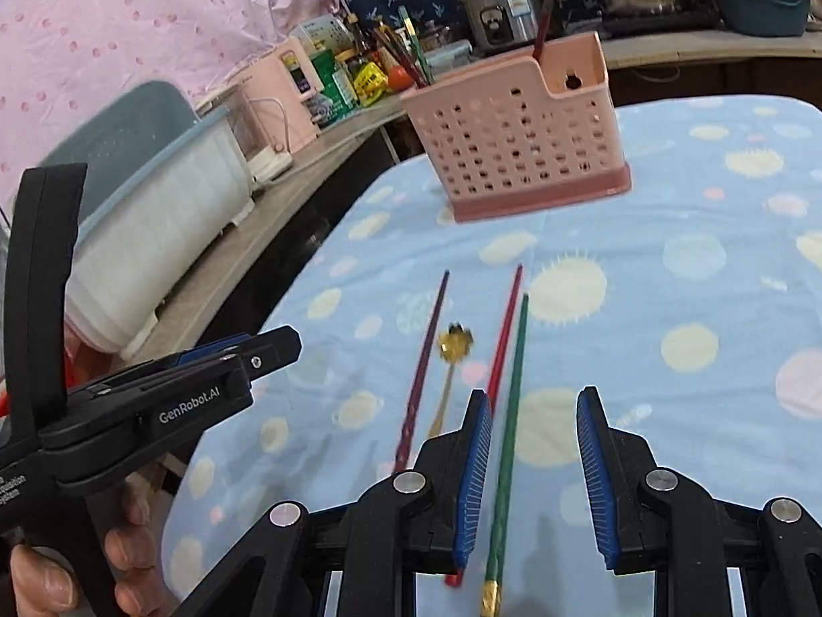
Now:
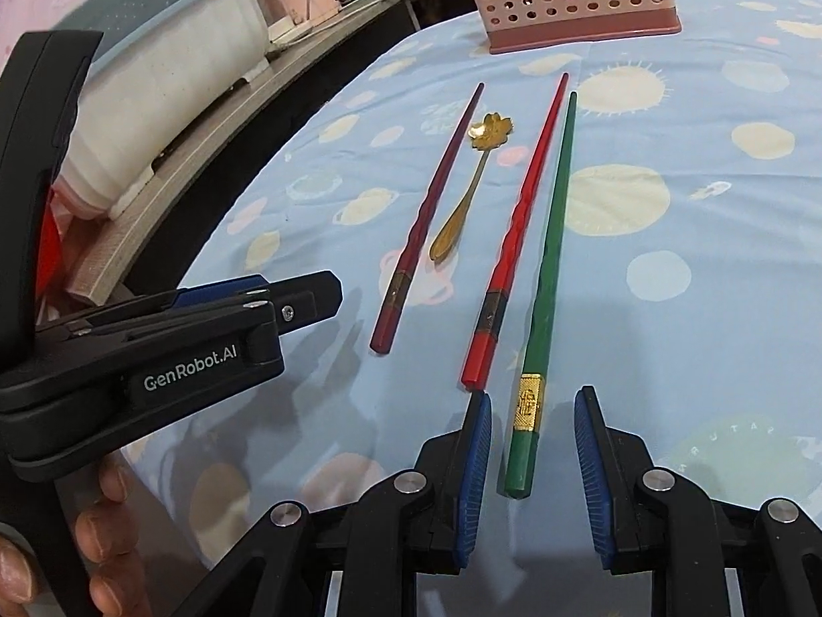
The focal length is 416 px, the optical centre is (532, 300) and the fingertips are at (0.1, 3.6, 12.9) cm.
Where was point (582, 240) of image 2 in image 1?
[528, 470]
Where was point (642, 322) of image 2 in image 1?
[563, 545]
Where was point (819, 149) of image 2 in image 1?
[742, 349]
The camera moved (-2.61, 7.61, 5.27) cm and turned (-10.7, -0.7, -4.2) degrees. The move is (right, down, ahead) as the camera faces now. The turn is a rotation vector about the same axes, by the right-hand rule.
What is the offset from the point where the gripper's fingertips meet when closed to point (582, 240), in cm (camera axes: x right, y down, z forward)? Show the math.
In image 1: (528, 470)
Lens distortion: too large to triangulate
Estimated depth ≈ 17.3 cm
Right of the camera = (x - centre x) · depth / focal length = (582 - 532) · 17.3 / 416 = 2.1 cm
Down from the camera = (y - centre y) · depth / focal length = (240 - 300) · 17.3 / 416 = -2.5 cm
From the fingertips = (right, down, depth) - fingertips = (2.1, -2.5, 17.3) - (0.1, 3.6, 12.9) = (2.0, -6.1, 4.4) cm
Between the fingers? no
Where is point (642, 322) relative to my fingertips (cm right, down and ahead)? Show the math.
In image 1: (563, 545)
Lens distortion: too large to triangulate
Estimated depth ≈ 14.3 cm
Right of the camera = (x - centre x) · depth / focal length = (642 - 532) · 14.3 / 416 = 3.8 cm
Down from the camera = (y - centre y) · depth / focal length = (322 - 300) · 14.3 / 416 = 0.8 cm
From the fingertips = (right, down, depth) - fingertips = (3.8, 0.8, 14.3) - (0.1, 3.6, 12.9) = (3.7, -2.8, 1.4) cm
Between the fingers? no
